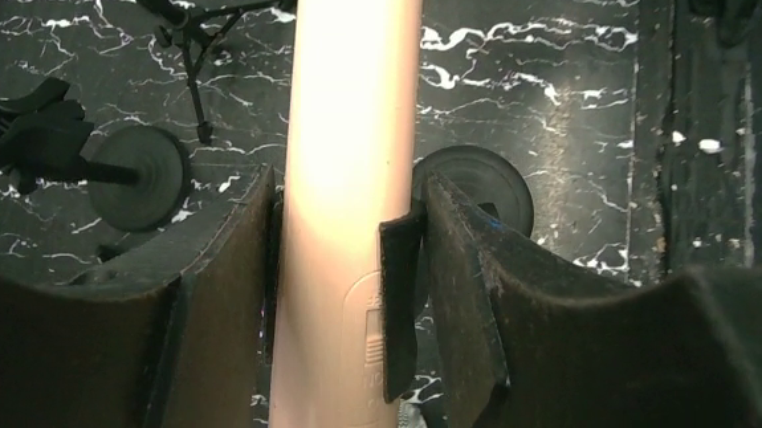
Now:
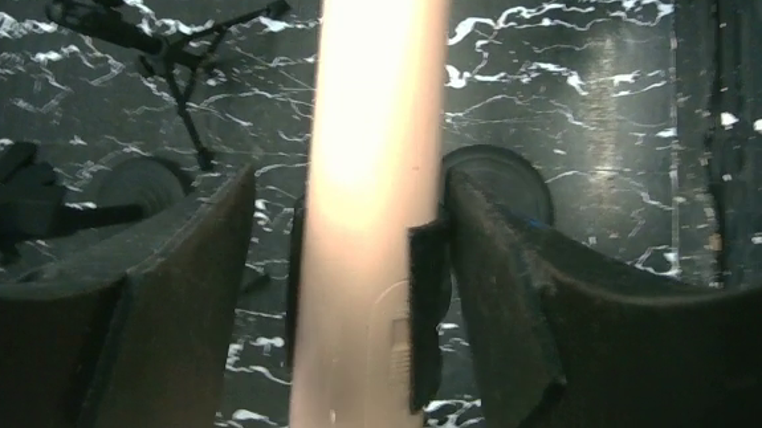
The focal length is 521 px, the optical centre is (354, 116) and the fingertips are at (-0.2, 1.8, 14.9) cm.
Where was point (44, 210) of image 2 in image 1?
[71, 141]
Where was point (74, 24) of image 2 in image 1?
out of view
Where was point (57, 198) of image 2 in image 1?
[83, 133]
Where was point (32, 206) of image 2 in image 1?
[62, 135]
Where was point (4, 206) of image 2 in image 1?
[39, 130]
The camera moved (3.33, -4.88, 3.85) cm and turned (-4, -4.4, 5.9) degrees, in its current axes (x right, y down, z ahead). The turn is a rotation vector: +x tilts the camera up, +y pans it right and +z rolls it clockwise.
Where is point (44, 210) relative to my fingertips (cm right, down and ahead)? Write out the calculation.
Match in image 1: (71, 141)
Lens distortion: small
With the camera's turn undone = (71, 141) rotated by (4, 4.4, -5.9) degrees = (123, 130)
Parallax in y = 130 − 210 = -80 px
Pixels from centre = 130 − 116 = 14 px
Depth = (focal length × move down − pixels from centre × move ahead) / parallax = (521 × (-4.88) − 14 × 3.85) / (-80) = (-2542.48 − 53.9) / (-80) = -2596.38 / (-80) = 32.5 cm
Right of the camera ≈ -19.6 cm
Down from the camera ≈ 5.9 cm
Offset = (right, down, depth) − fingertips = (-19.6, 5.9, 32.5) − (-0.2, 1.8, 14.9) = (-19.4, 4.1, 17.6) cm
Would closing now pinch that exact spot? no
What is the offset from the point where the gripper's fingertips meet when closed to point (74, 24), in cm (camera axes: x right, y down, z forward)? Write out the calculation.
Match in image 1: out of view, so can't triangulate
Depth by eye ≈ 33.4 cm
Right of the camera ≈ -18.1 cm
Down from the camera ≈ -6.0 cm
Offset = (right, down, depth) − fingertips = (-18.1, -6.0, 33.4) − (-0.2, 1.8, 14.9) = (-17.9, -7.8, 18.5) cm
Would closing now pinch that exact spot? no
